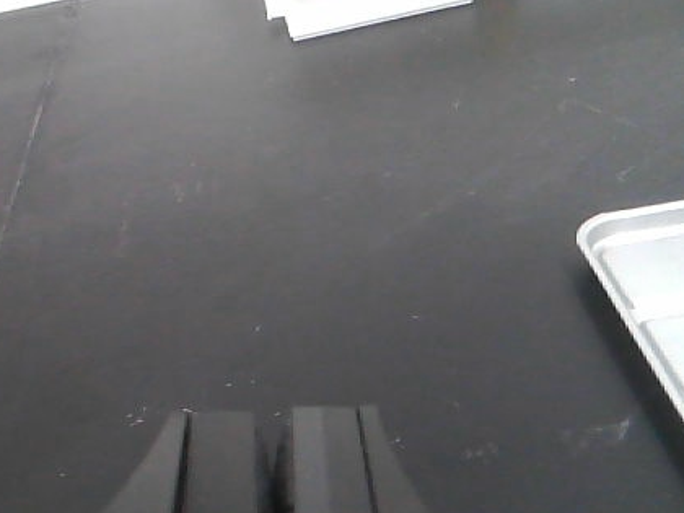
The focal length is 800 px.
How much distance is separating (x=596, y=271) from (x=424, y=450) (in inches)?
3.95

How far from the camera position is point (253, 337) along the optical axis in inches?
12.86

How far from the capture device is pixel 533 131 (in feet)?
1.387

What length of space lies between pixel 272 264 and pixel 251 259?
12mm

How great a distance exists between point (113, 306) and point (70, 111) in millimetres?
224

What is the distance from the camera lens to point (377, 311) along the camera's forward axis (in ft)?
1.081

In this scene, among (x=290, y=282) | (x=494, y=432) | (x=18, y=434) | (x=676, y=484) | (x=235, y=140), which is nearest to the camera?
(x=676, y=484)

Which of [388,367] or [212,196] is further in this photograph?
[212,196]

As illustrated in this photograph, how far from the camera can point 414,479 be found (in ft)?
0.878

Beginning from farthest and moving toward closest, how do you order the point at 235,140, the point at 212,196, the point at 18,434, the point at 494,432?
1. the point at 235,140
2. the point at 212,196
3. the point at 18,434
4. the point at 494,432

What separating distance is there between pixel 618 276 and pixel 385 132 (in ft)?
0.541

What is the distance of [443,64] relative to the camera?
49.7 centimetres

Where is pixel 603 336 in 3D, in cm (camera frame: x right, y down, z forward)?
(9.5, 2.9, 30.4)

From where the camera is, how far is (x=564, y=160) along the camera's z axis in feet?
1.306

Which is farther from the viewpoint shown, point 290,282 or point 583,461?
point 290,282

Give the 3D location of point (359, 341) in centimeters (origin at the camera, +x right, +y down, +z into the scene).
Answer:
(0.7, 3.4, 31.8)

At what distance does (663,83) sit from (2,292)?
1.169 feet

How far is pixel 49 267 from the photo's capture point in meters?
0.385

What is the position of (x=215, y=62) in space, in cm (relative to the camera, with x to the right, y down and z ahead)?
(-8.7, -13.5, 55.2)

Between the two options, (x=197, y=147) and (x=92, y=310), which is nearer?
(x=92, y=310)

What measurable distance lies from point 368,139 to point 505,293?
0.479 ft

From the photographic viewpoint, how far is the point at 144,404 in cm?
30.5

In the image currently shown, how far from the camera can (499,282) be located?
1.097ft
